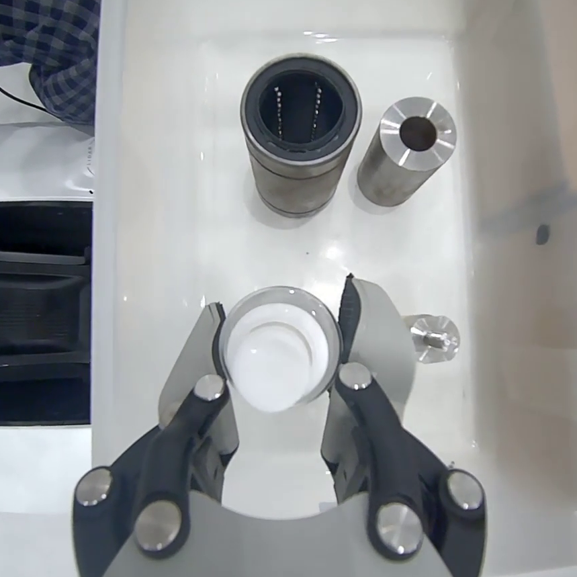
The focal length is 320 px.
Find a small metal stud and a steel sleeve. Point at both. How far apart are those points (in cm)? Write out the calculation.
Small metal stud: at (433, 338), depth ≈ 15.0 cm
Steel sleeve: at (405, 152), depth ≈ 14.9 cm
Offset in the image plane ≈ 8.8 cm
Depth offset = 15.0 − 14.9 = 0.1 cm
Straight-line distance = √(offset in the image plane² + depth offset²) = √(8.8² + 0.1²) = 8.8 cm
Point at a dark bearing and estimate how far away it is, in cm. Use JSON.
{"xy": [299, 144], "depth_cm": 13.0}
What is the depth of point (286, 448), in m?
0.199
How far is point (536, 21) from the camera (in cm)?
13.6
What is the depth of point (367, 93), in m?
0.203
